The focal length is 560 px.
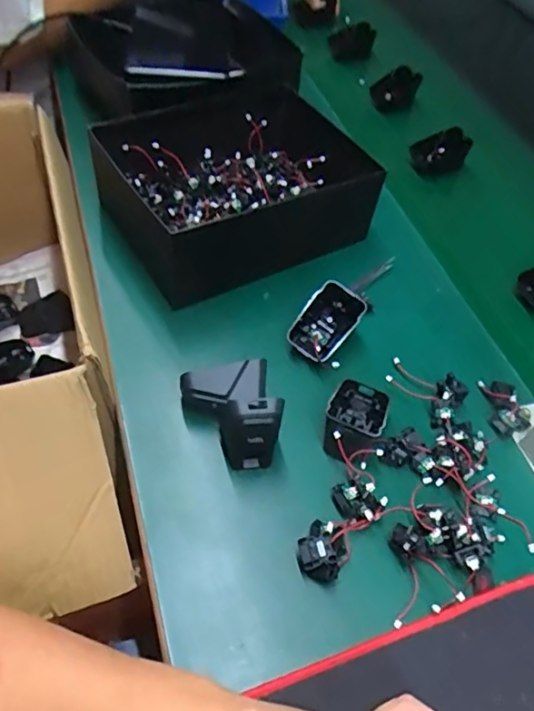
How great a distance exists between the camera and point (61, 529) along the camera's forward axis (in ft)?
1.368

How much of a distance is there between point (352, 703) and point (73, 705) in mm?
164

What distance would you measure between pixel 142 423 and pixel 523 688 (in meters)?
0.320

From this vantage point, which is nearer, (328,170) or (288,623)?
(288,623)

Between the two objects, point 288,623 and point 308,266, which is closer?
point 288,623

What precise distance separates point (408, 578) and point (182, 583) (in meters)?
0.158

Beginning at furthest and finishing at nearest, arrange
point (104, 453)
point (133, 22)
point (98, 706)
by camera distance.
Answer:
point (133, 22), point (104, 453), point (98, 706)

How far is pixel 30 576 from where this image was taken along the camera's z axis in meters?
0.410

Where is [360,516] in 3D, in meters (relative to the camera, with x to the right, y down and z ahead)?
(0.067, 0.117, 0.406)

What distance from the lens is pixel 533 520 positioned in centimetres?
42.6

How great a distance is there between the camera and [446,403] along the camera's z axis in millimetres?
470

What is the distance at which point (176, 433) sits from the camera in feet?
1.498

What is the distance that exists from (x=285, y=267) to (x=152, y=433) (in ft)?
0.715

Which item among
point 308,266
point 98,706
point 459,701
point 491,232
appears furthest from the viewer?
point 491,232

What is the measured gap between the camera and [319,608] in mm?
383

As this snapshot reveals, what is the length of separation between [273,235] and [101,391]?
20.9 cm

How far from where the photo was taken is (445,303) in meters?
0.553

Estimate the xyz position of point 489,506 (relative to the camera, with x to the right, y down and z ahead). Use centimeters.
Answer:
(16.6, 11.3, 42.0)

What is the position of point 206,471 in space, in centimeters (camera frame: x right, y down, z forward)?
(-4.7, 9.0, 43.6)

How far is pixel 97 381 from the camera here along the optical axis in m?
0.435

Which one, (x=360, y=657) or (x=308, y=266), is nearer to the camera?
(x=360, y=657)

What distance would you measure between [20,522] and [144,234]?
0.944 feet

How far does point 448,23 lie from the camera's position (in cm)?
149.4
